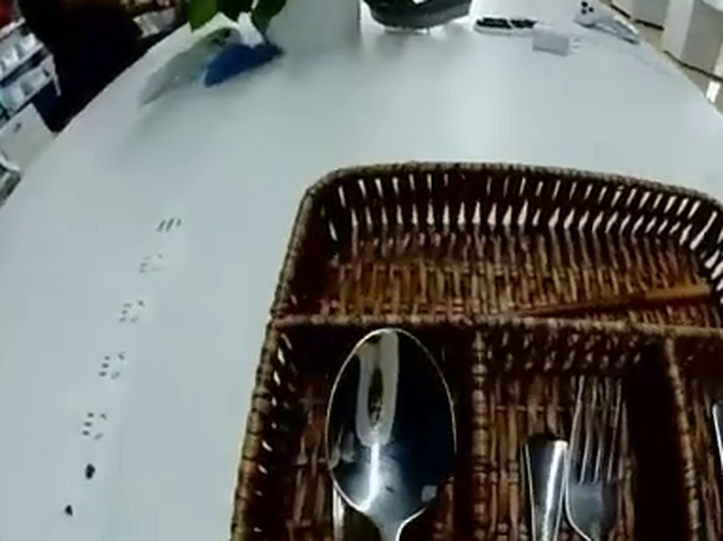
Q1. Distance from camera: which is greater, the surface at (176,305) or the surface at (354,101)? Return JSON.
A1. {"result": "surface at (354,101)"}

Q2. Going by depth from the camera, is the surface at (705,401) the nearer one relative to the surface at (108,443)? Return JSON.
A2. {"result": true}

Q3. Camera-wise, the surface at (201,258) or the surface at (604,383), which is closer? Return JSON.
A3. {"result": "surface at (604,383)"}

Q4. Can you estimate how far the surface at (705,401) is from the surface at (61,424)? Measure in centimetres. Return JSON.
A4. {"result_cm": 40.4}

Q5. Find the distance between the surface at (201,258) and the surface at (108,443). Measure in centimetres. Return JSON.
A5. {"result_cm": 14.2}

